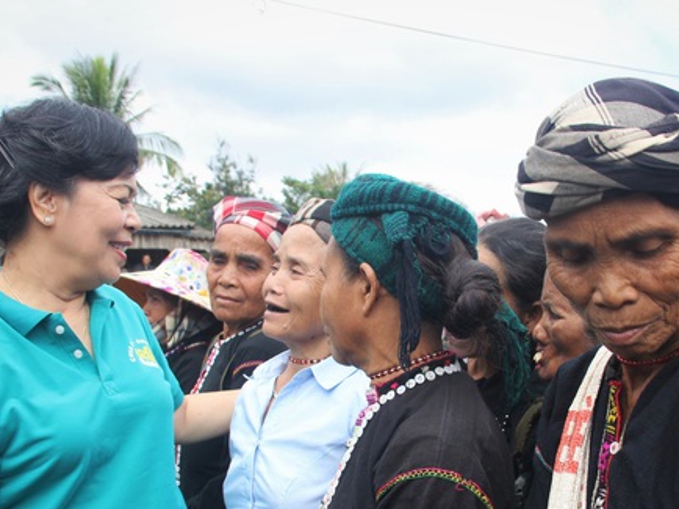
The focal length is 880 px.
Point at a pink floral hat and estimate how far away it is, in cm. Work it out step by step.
Position in the image: (176, 277)
Edge pixels: (121, 276), (205, 277)
Apparent size = √((205 − 121)² + (277 − 276)²) = 84 px
Real size ≈ 22.4 cm
Depth = focal length × real size ÷ apparent size = 880 × 22.4 ÷ 84 = 234.7 cm
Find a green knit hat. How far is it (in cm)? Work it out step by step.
Position in the image: (401, 241)
Edge pixels: (371, 174), (435, 320)
Apparent size = √((435 − 371)² + (320 − 174)²) = 159 px
Real size ≈ 19.0 cm
Depth = focal length × real size ÷ apparent size = 880 × 19.0 ÷ 159 = 105.2 cm
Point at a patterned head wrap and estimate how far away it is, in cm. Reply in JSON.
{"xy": [648, 163], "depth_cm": 81.4}
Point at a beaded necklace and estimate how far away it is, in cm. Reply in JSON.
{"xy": [618, 442], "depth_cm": 91.9}
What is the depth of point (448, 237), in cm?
106.7
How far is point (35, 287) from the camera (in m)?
1.228
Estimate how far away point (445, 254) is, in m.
1.063
